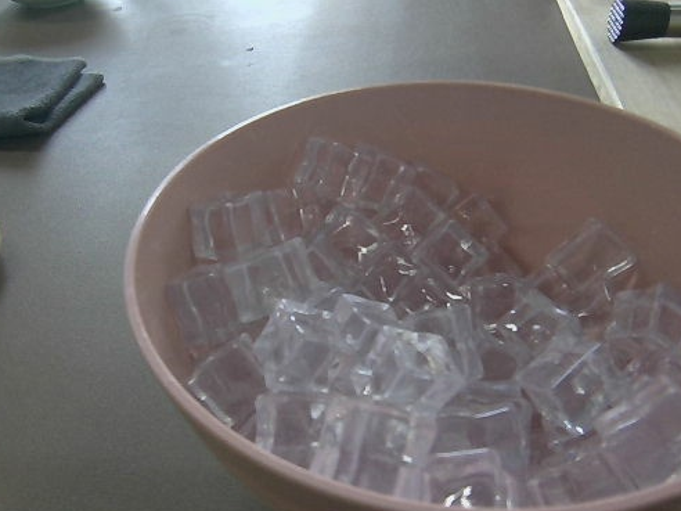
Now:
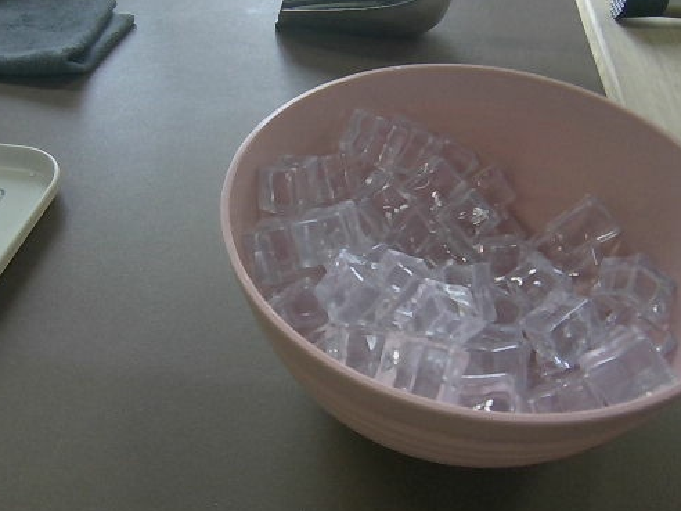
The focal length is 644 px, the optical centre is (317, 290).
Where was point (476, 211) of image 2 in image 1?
[459, 246]
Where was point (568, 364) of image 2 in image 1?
[581, 430]
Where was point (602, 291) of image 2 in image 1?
[619, 333]
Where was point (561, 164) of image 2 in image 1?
[557, 186]
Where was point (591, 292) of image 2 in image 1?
[606, 336]
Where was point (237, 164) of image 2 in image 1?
[156, 200]
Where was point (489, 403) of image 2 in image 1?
[466, 492]
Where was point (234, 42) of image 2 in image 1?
[206, 93]
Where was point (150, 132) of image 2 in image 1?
[107, 188]
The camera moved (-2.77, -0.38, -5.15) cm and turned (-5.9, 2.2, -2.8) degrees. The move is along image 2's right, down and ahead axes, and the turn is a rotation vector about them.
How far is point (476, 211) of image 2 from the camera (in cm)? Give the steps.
Same point in image 1: (459, 246)
Lens distortion: small
Corrected for the turn = (459, 246) rotated by (5.9, -2.2, 2.8) degrees = (438, 186)
Parallax in x = 438 - 476 = -38 px
Pixels from centre = 438 - 317 = 121 px
Depth = (focal length * move right - pixels from centre * move ahead) / parallax = (644 * (-2.77) - 121 * (-5.15)) / (-38) = (-1783.88 - (-623.15)) / (-38) = -1160.73 / (-38) = 30.5 cm
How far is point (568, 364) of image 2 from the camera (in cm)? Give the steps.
Same point in image 1: (581, 430)
Lens distortion: small
Corrected for the turn = (581, 430) rotated by (5.9, -2.2, 2.8) degrees = (543, 372)
Parallax in x = 543 - 568 = -25 px
Pixels from centre = 543 - 317 = 226 px
Depth = (focal length * move right - pixels from centre * move ahead) / parallax = (644 * (-2.77) - 226 * (-5.15)) / (-25) = (-1783.88 - (-1163.9)) / (-25) = -619.98 / (-25) = 24.8 cm
